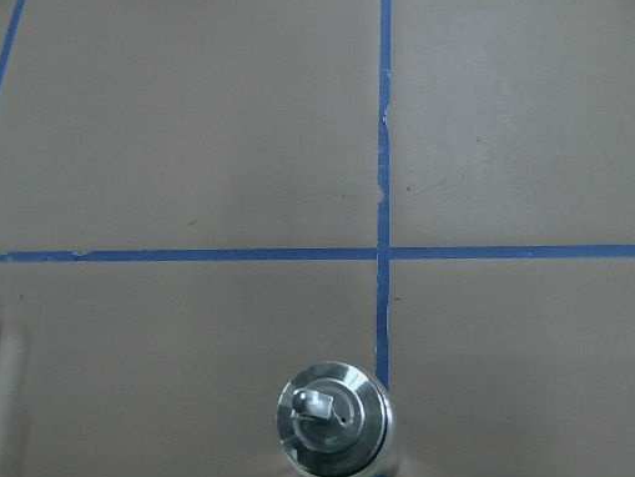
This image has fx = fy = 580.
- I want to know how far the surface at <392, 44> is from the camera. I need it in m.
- It's 0.542 m away.
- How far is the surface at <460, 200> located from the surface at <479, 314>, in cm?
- About 9.6 cm apart.
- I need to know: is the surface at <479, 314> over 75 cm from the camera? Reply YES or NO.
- NO
